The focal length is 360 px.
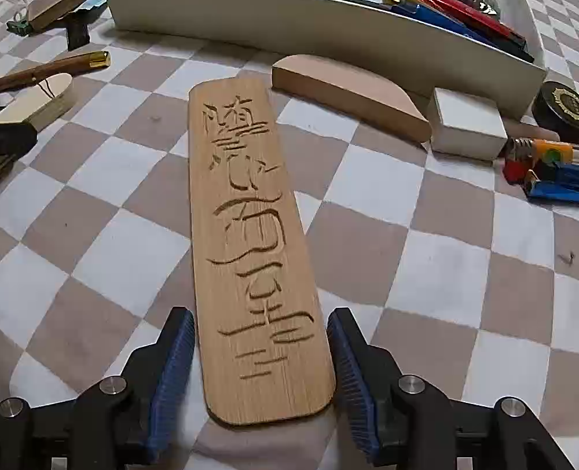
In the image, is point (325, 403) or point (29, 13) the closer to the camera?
point (325, 403)

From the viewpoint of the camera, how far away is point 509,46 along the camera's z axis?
17.1 centimetres

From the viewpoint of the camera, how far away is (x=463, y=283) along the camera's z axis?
0.131 meters

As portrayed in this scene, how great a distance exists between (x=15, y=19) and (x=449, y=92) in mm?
421

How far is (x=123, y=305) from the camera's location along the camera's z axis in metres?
0.122

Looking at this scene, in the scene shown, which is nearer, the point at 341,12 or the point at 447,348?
the point at 447,348

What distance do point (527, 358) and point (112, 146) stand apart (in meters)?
0.216

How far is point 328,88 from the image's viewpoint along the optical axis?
0.174 meters

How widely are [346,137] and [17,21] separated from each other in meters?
0.373

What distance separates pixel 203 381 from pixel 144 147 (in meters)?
0.117

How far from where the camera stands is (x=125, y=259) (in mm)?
132

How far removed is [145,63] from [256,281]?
0.177m

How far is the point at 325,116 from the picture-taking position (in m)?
0.177

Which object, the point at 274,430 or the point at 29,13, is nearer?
the point at 274,430

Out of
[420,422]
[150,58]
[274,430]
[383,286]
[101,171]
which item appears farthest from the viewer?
[150,58]

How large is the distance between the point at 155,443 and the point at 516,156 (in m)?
0.190

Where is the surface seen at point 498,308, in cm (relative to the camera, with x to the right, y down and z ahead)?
(8.5, 3.0, 12.5)

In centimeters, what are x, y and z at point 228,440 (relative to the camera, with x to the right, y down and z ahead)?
(-1.8, 6.7, 10.1)

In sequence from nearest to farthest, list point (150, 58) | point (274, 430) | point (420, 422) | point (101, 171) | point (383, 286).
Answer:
1. point (420, 422)
2. point (274, 430)
3. point (383, 286)
4. point (101, 171)
5. point (150, 58)

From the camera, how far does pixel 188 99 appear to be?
0.184m

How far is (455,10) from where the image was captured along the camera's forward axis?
18.1 centimetres

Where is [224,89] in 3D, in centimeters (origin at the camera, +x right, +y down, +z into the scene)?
(-3.4, -7.7, 17.6)

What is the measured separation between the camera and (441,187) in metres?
0.157
